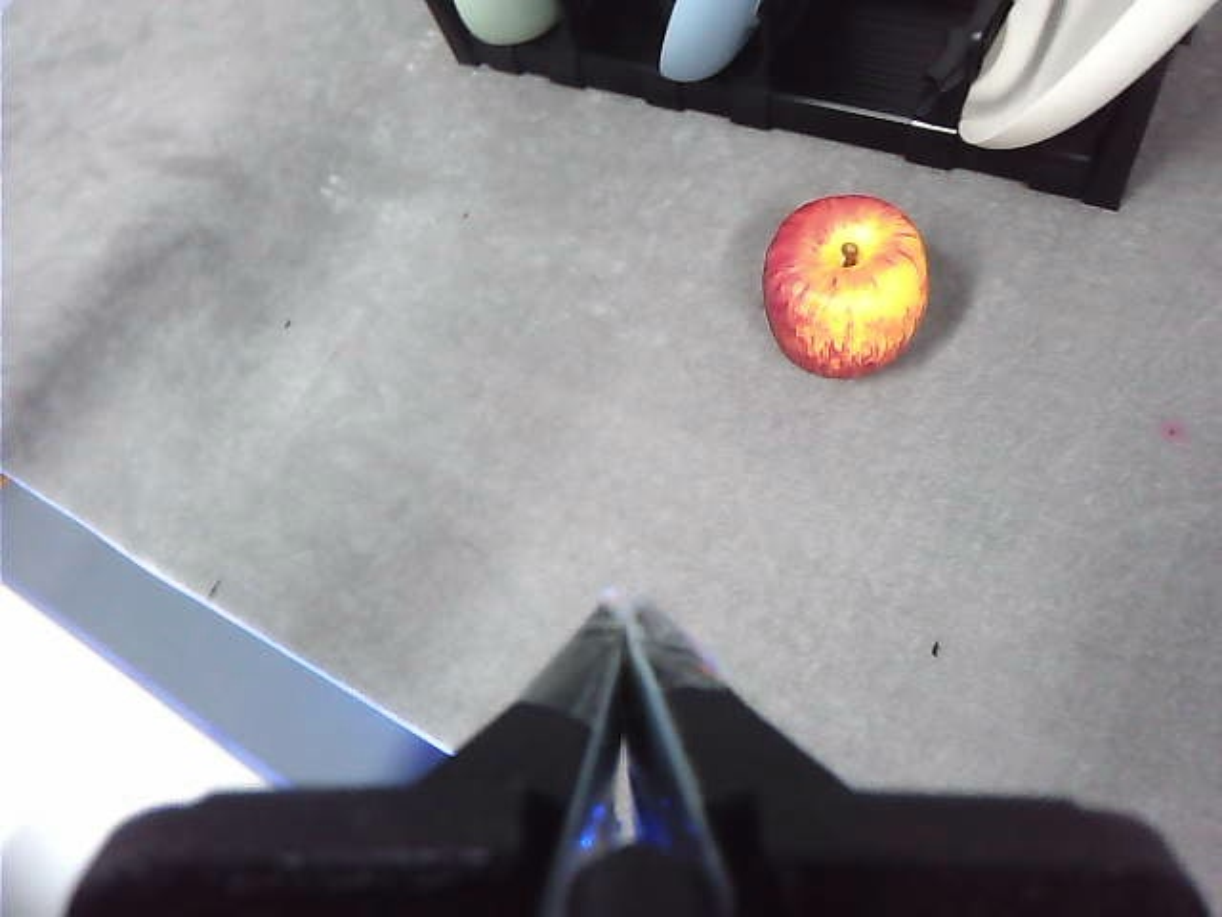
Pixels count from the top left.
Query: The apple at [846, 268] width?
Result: 66 millimeters
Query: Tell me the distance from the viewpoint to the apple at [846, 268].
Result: 354 millimeters
